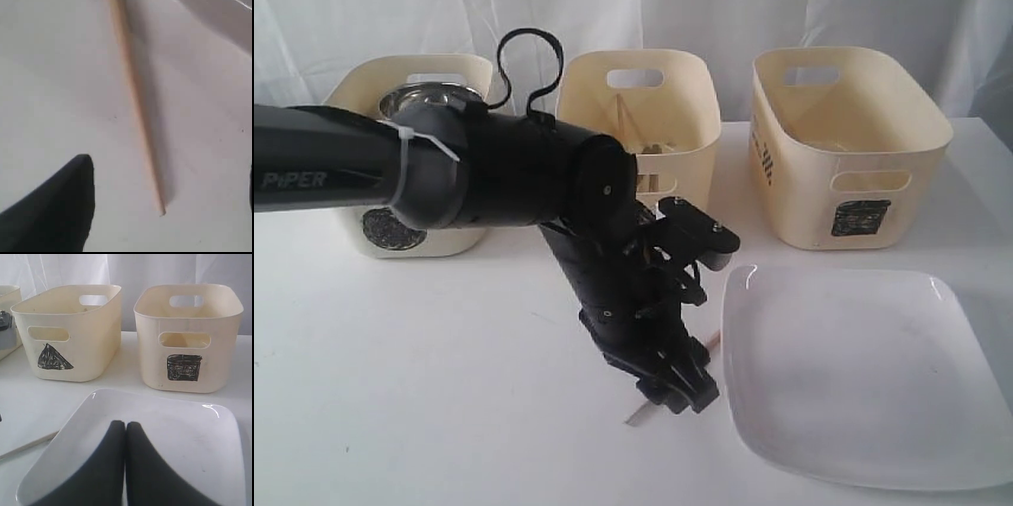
how should u move the fingers to reach the chopstick seen at (131, 86) (side, height, depth)
Give it in centimeters. A rough figure will do. -> Left 2 cm, up 2 cm, forward 5 cm.
